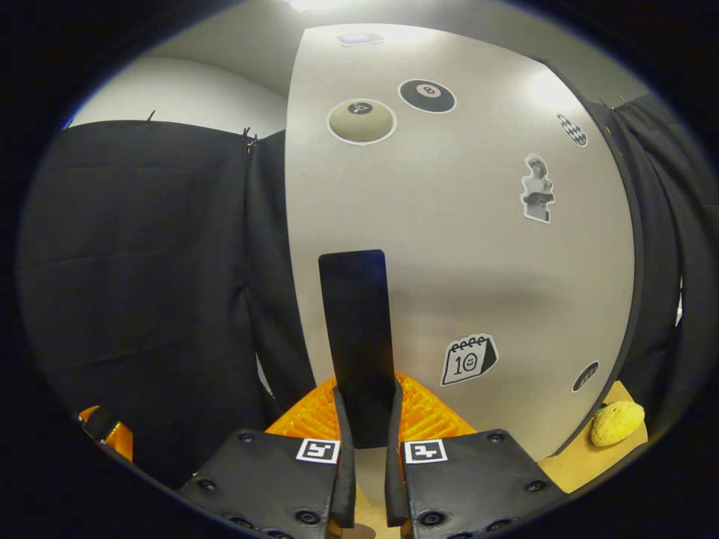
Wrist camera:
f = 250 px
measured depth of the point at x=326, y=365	14.1 centimeters
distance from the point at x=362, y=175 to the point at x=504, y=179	9.8 centimeters
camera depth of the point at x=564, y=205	12.6 centimeters
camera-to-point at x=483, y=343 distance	13.6 centimeters
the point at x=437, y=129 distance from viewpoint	13.7 centimeters
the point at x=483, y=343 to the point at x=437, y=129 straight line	17.3 centimeters
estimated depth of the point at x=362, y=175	14.0 centimeters
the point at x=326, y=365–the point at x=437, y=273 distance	9.6 centimeters
